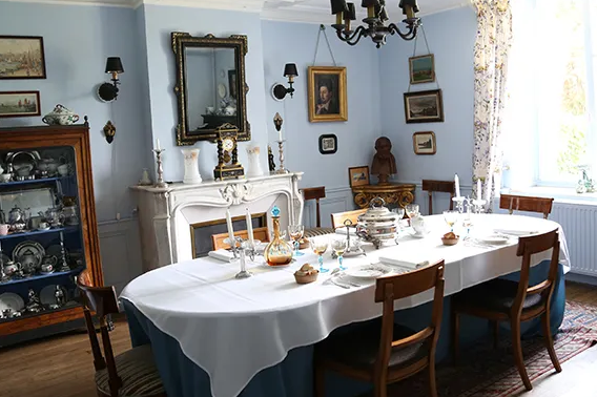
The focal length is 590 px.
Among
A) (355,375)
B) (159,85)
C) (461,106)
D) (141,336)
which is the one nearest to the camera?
(355,375)

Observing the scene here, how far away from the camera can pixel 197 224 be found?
522 cm

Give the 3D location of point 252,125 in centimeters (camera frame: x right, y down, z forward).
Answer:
(-43, -70, 559)

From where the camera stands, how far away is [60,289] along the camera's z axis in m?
4.80

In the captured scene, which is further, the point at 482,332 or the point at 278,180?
the point at 278,180

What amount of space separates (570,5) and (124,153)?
14.0 feet

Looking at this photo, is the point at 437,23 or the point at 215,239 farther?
the point at 437,23

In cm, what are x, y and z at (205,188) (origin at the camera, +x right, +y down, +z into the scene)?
(-81, -9, 515)

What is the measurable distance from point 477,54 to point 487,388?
347cm

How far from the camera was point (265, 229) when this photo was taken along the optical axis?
13.5ft

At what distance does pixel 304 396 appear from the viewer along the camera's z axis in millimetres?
2897

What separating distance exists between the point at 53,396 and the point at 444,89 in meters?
4.61

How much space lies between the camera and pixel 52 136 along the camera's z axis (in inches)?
176

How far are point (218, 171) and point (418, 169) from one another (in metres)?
2.50

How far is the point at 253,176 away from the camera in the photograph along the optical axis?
18.1ft

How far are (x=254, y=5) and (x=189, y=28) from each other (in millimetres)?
705

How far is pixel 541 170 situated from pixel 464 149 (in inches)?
31.3

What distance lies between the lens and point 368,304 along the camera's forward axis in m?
2.79

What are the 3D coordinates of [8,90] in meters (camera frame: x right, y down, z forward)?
(-2.27, -0.85, 4.66)

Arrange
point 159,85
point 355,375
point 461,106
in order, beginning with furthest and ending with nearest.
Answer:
point 461,106 > point 159,85 > point 355,375

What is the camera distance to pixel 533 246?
126 inches

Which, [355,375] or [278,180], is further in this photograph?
[278,180]

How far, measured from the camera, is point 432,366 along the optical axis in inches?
113
